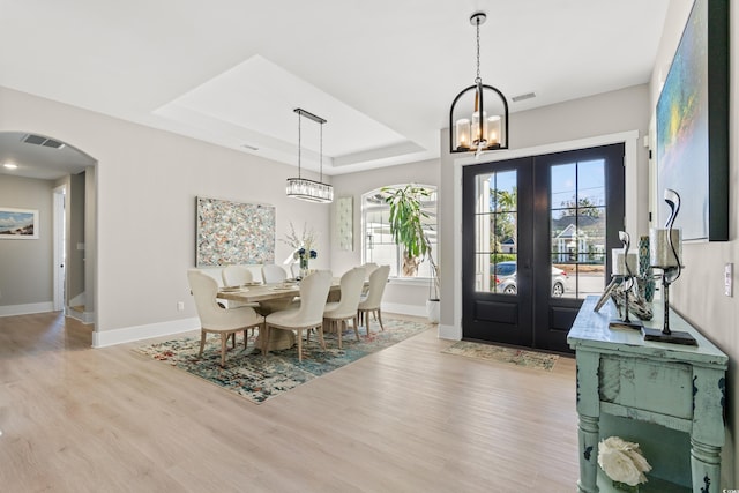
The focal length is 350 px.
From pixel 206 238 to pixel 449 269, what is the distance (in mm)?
3684

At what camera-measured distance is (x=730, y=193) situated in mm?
1217

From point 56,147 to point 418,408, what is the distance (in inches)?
235

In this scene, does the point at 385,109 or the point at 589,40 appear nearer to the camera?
the point at 589,40

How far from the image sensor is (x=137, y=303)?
4734 mm

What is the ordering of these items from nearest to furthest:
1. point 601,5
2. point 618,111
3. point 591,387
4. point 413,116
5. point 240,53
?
1. point 591,387
2. point 601,5
3. point 240,53
4. point 618,111
5. point 413,116

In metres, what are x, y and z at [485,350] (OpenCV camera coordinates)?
(1.37, 1.23, 4.20)

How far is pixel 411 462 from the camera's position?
2004 mm

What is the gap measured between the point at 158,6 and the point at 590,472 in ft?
12.1

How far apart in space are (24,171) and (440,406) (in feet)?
26.6

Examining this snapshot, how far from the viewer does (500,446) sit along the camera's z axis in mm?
2166

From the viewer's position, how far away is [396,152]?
632cm

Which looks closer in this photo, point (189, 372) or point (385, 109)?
point (189, 372)

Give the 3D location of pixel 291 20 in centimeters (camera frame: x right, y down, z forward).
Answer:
(-57, -166, 260)

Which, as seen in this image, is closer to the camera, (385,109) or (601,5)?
(601,5)

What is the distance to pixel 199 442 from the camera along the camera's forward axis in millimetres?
2207

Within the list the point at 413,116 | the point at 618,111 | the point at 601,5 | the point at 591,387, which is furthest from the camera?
the point at 413,116

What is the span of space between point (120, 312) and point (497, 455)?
467 centimetres

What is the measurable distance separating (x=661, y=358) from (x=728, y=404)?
0.97 ft

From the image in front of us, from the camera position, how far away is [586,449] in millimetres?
1434

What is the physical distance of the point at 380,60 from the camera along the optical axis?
10.4 ft

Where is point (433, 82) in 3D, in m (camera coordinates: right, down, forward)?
(0.65, -1.65, 3.58)

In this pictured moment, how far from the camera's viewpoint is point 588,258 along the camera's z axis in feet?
12.8
